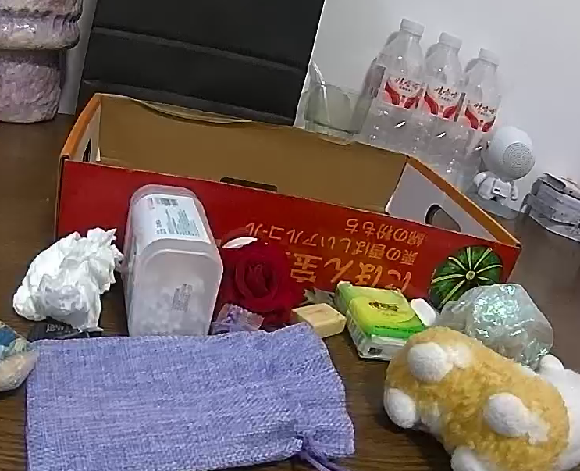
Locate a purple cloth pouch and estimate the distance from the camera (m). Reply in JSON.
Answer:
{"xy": [180, 410], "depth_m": 0.235}

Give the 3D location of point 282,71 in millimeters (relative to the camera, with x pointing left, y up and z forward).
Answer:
(6, 194, 672)

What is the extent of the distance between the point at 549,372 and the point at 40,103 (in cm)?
61.3

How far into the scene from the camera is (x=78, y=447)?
205 millimetres

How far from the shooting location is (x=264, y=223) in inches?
14.52

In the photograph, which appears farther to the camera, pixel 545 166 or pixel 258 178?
pixel 545 166

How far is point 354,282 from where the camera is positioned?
1.323ft

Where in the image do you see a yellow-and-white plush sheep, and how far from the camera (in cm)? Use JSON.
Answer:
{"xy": [493, 410], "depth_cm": 24.4}

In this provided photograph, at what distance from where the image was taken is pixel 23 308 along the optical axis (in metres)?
0.280

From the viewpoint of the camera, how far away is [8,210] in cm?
41.2

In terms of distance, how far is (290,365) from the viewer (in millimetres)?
269

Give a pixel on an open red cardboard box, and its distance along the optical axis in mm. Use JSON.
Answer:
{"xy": [305, 230], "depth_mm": 377}

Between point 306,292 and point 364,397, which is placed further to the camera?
point 306,292

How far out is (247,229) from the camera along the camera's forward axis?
14.47 inches

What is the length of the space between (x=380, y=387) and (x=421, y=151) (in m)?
0.548

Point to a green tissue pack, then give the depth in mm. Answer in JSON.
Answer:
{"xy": [378, 316], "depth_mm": 359}

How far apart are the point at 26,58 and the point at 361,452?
0.579 metres

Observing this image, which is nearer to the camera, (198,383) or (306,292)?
(198,383)

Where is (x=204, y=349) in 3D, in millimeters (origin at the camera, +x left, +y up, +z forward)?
(41, -55, 276)

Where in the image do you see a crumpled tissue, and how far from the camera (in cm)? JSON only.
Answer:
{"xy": [68, 280], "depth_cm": 27.5}

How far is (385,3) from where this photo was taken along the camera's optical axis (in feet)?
2.542

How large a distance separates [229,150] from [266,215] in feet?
0.739

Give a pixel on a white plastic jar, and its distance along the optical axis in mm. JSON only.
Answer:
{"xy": [165, 262], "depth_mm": 274}
